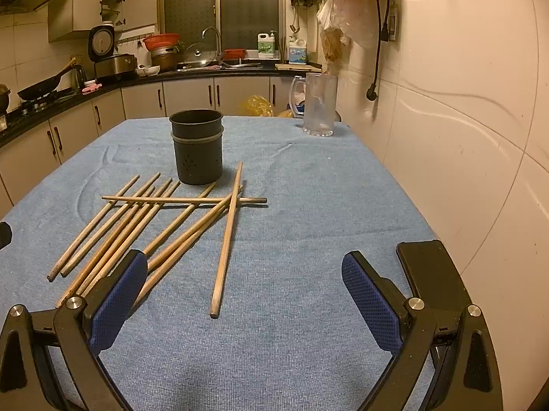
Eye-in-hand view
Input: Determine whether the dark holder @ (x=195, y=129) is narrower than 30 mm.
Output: nope
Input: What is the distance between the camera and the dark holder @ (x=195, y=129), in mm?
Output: 319
